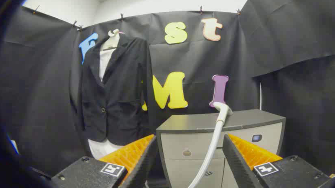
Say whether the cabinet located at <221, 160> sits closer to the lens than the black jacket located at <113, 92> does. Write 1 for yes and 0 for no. 1
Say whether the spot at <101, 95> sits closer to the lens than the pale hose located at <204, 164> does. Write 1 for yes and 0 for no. 0
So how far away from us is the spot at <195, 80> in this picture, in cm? 98.8cm
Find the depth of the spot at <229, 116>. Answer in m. 0.591m
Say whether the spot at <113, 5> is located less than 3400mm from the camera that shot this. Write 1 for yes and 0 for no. 1
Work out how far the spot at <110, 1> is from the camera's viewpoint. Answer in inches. 56.4in
